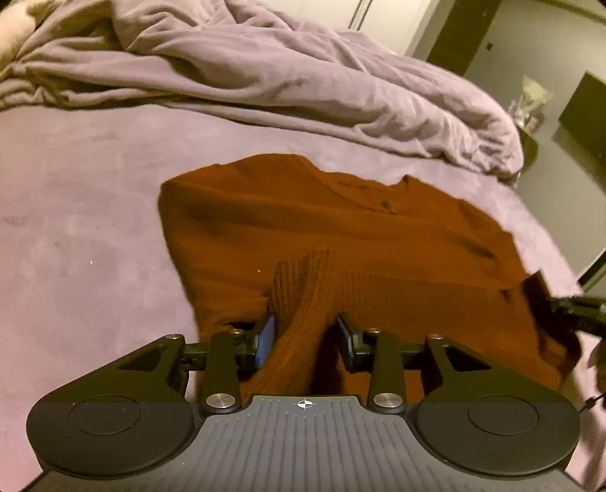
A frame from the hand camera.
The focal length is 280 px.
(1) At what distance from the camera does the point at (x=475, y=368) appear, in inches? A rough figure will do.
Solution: 3 in.
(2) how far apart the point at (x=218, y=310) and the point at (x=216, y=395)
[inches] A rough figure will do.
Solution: ~4 in
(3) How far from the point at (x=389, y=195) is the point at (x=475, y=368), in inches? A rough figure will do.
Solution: About 12 in.
